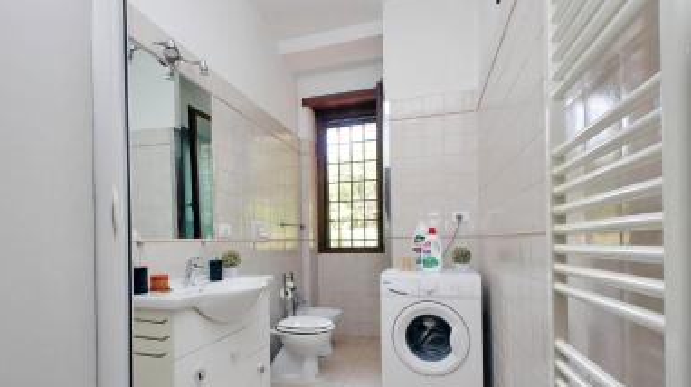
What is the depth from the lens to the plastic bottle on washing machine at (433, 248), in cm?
232.0
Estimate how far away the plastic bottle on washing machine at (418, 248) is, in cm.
240.0
